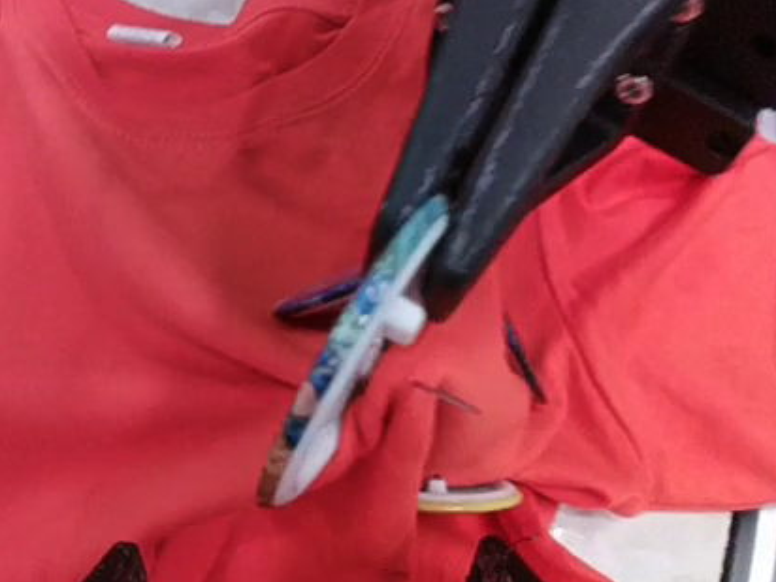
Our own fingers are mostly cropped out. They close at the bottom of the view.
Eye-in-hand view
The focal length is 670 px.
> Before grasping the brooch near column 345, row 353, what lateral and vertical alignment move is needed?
Go 0.3 cm right and 4.7 cm up.
